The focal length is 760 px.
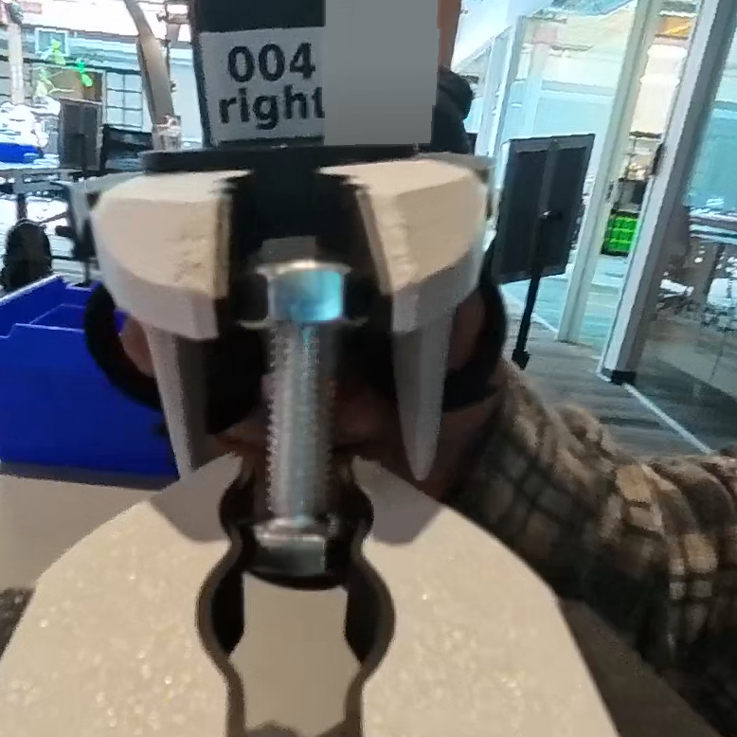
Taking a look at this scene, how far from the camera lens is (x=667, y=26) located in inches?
199.37

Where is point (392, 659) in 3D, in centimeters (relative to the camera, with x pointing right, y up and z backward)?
(0.2, -3.3, -8.0)

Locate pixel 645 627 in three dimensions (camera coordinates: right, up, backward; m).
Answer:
(0.124, -0.121, -0.341)

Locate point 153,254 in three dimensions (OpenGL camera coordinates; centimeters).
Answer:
(-3.2, 1.5, -11.3)

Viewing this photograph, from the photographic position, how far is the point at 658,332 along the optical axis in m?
4.265

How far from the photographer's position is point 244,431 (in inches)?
8.17

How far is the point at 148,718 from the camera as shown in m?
0.070

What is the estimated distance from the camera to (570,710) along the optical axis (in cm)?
7.6

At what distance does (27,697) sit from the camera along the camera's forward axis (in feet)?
0.232

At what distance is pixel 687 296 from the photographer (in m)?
4.073

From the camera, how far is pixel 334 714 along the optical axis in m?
0.307

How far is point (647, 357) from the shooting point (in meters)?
4.321
